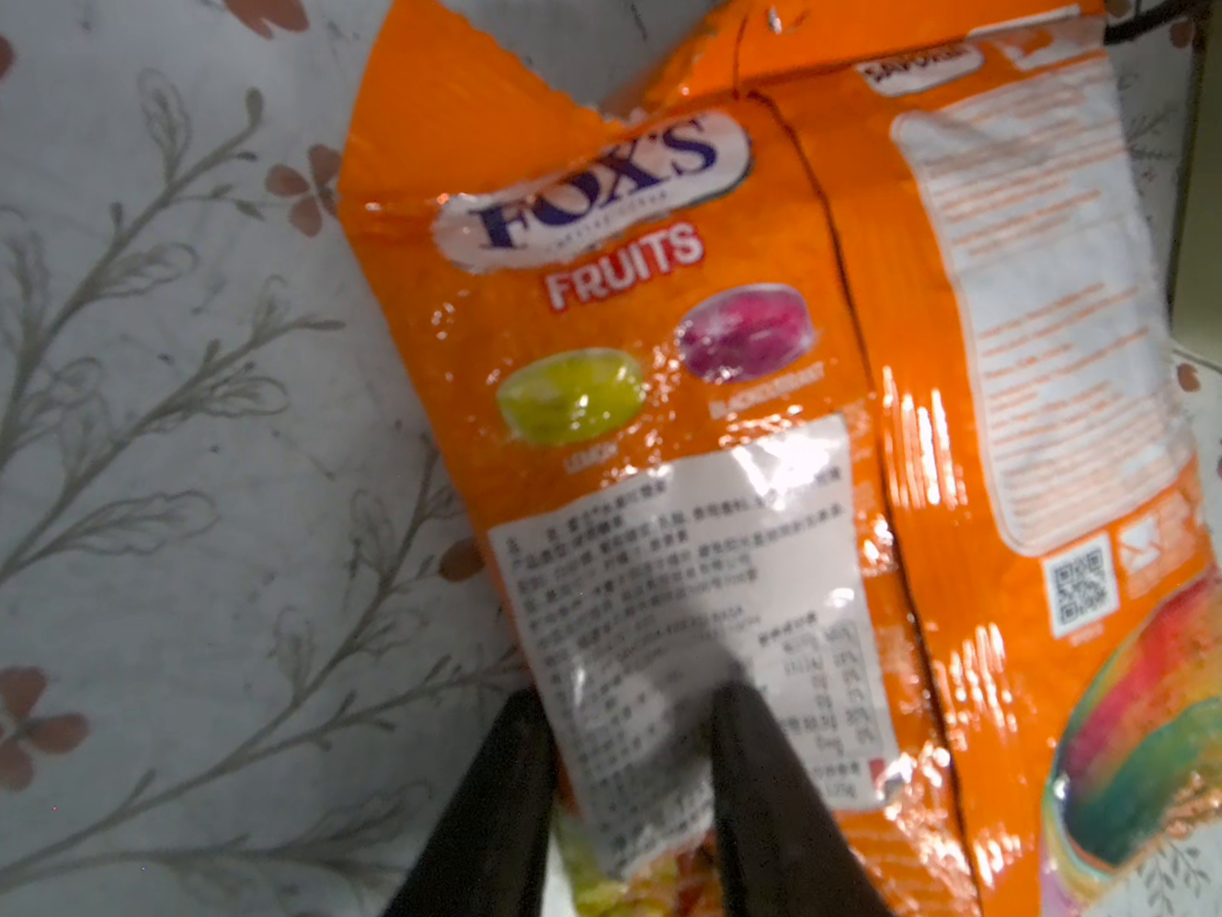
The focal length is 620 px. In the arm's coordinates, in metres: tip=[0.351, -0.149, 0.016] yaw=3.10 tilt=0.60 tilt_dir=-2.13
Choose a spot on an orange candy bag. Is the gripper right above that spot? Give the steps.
Orange candy bag: pixel (775, 318)
Spot straight below the gripper: (625, 718)
Gap right in the image ≈ 0.013 m
Gap up in the image ≈ 0.057 m
Image right, in the arm's axes = (cos(yaw), sin(yaw)) = (cos(3.10), sin(3.10)) = (-0.999, 0.042)
Image up, in the arm's axes = (-sin(yaw), cos(yaw)) = (-0.042, -0.999)
Move = gap right · image right + gap up · image up = 0.013 · (-0.999, 0.042) + 0.057 · (-0.042, -0.999) = (-0.015, -0.056) m
New position = tip + move = (0.351, -0.149) + (-0.015, -0.056) = (0.336, -0.205) m
Length of the move = √((-0.015)² + (-0.056)²) = 0.058 m
Lined up (within 0.02 m)? 0.058 ≥ 0.02, so no
